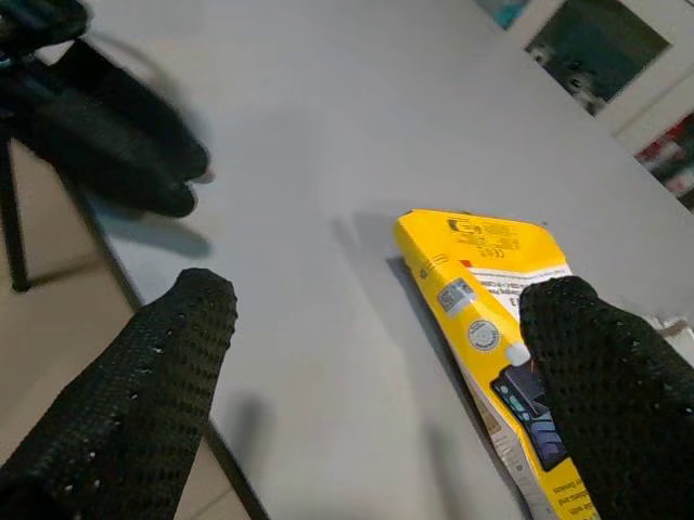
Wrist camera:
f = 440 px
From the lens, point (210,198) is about 0.220 meters away.
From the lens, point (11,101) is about 0.148 meters away.
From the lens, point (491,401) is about 0.190 meters away.
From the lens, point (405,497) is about 0.175 meters away.
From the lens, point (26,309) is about 0.782 meters away.
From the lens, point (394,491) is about 0.176 meters away.
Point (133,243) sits 0.186 meters from the camera.
